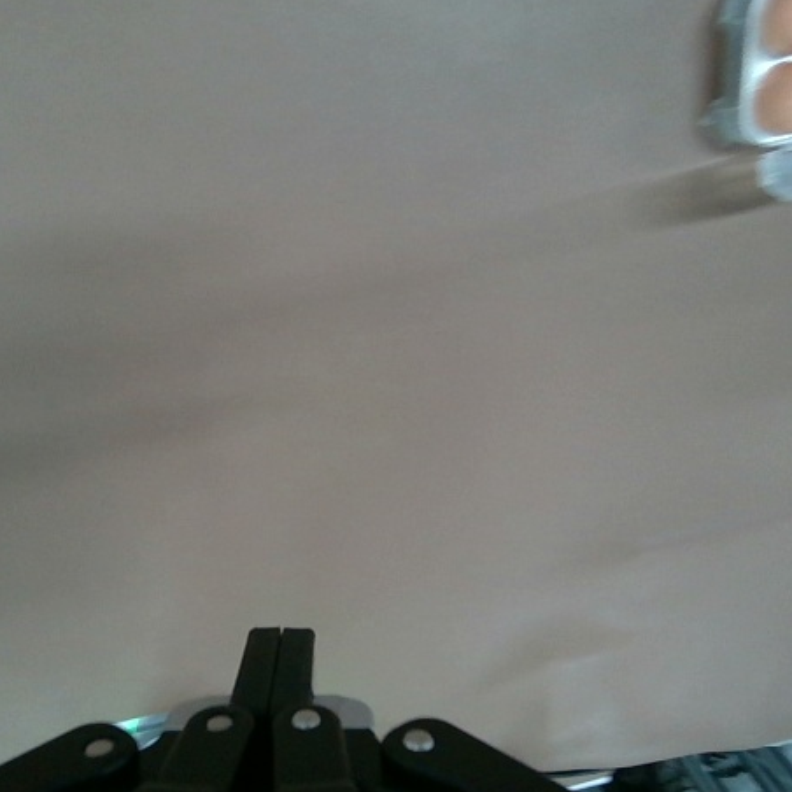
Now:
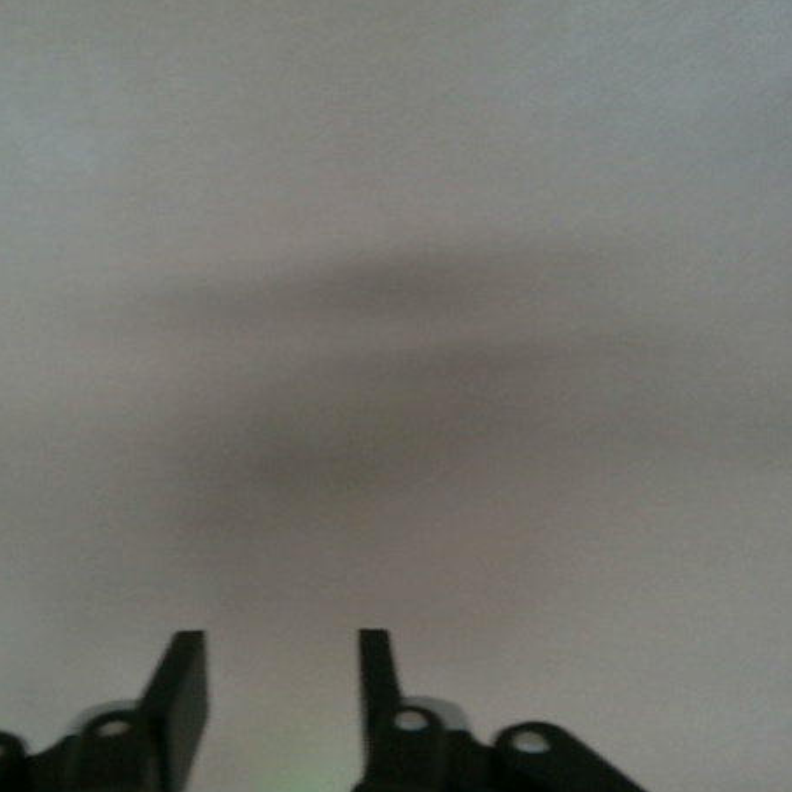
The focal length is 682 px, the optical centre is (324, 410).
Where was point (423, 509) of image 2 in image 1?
[408, 360]
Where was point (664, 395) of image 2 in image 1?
[570, 242]
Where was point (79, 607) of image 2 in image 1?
[88, 532]
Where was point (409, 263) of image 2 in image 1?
[394, 162]
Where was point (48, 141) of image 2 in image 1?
[53, 70]
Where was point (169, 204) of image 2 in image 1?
[183, 126]
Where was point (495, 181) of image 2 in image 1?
[456, 94]
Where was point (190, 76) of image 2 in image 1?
[204, 9]
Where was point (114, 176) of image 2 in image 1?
[127, 102]
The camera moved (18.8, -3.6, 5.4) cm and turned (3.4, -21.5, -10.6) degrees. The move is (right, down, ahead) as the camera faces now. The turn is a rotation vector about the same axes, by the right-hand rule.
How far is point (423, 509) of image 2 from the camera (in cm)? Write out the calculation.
Same point in image 1: (408, 360)
Lens distortion: small
Without the rotation = (408, 360) rotated by (-3.4, 21.5, 10.6) degrees = (698, 441)
Parallax in x = 698 − 423 = 275 px
Pixels from centre = 698 − 324 = 374 px
Depth = (focal length × move right − pixels from centre × move ahead) ÷ parallax = (682 × 18.8 − 374 × 5.4) ÷ 275 = (12821.6 − 2019.6) ÷ 275 = 10802 ÷ 275 = 39.3 cm
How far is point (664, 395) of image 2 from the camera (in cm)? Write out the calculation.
Same point in image 1: (570, 242)
Lens distortion: small
Without the rotation = (570, 242) rotated by (-3.4, 21.5, 10.6) degrees = (950, 334)
Parallax in x = 950 − 664 = 286 px
Pixels from centre = 950 − 324 = 626 px
Depth = (focal length × move right − pixels from centre × move ahead) ÷ parallax = (682 × 18.8 − 626 × 5.4) ÷ 286 = (12821.6 − 3380.4) ÷ 286 = 9441.2 ÷ 286 = 33.0 cm
